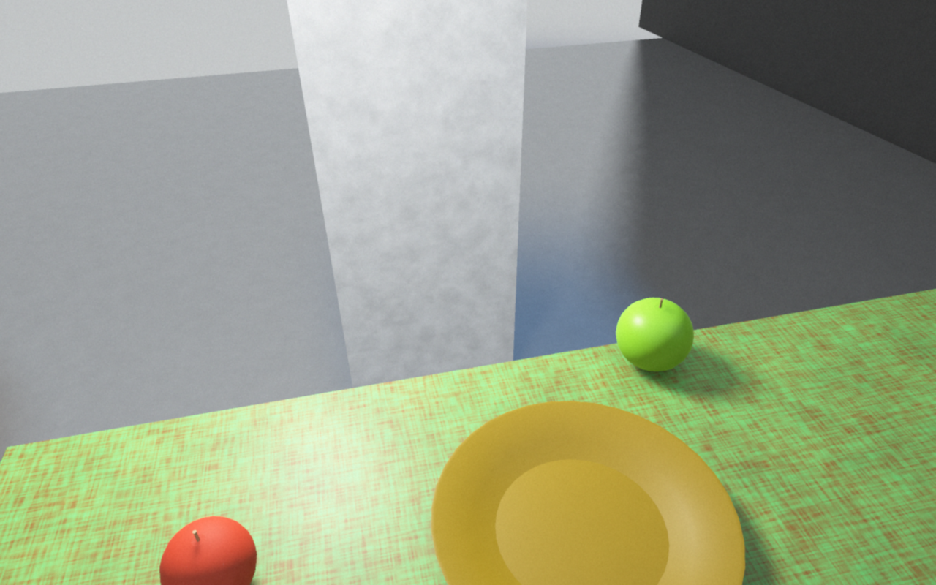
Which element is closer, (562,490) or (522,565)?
(522,565)

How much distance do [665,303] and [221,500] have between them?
44.7 cm

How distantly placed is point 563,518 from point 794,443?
232 millimetres

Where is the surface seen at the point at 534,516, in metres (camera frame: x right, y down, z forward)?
(0.054, 0.182, 0.519)

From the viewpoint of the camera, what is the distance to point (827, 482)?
54.6cm

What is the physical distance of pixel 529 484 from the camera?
544 millimetres

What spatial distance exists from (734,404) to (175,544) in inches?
19.58

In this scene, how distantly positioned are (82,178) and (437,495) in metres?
3.254

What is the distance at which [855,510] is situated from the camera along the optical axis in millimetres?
524

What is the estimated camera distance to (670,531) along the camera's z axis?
50.6 cm

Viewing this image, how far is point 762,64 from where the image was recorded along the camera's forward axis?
4009mm

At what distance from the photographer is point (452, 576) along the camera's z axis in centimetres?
45.9

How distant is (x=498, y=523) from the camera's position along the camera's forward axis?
0.515 meters

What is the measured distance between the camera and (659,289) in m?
2.324

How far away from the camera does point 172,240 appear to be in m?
2.635

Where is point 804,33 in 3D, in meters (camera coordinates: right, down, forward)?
(1.926, -1.482, 3.663)

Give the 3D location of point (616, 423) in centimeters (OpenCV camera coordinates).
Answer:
(13.4, 11.7, 57.6)

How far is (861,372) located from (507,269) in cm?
115.0

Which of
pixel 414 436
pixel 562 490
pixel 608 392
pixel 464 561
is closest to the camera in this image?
pixel 464 561

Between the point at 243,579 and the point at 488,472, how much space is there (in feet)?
0.672

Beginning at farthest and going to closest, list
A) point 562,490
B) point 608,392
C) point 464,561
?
point 608,392 > point 562,490 > point 464,561

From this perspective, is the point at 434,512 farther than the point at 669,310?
No
